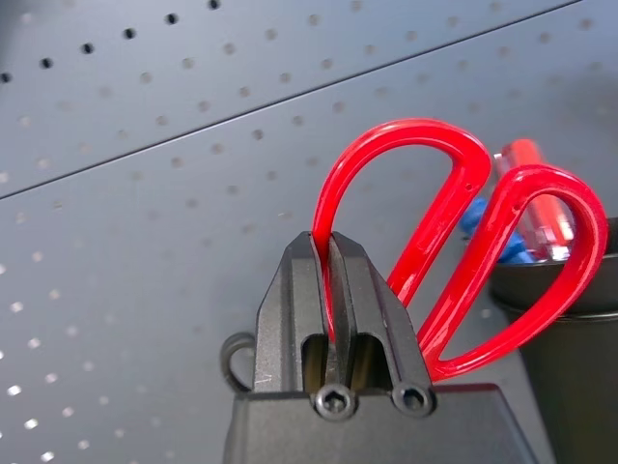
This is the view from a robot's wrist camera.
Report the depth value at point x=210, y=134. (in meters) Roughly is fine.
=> 0.25 m.
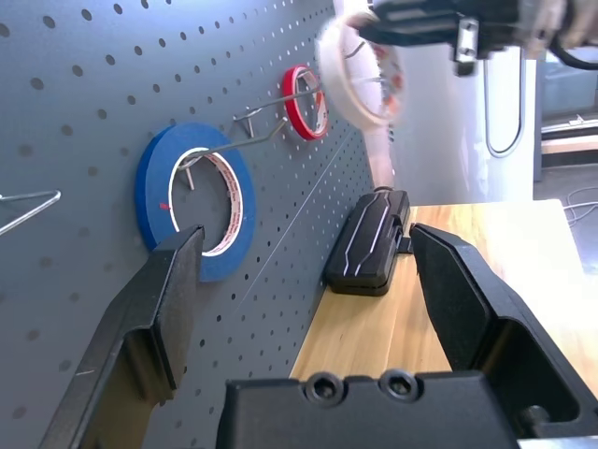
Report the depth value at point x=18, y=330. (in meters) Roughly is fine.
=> 0.18 m.
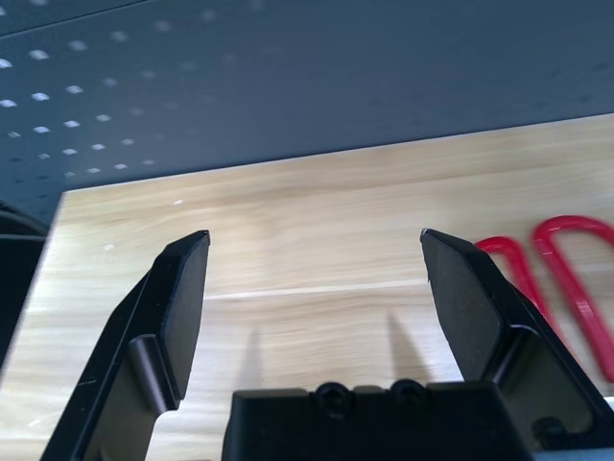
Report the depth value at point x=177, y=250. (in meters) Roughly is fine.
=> 0.11 m.
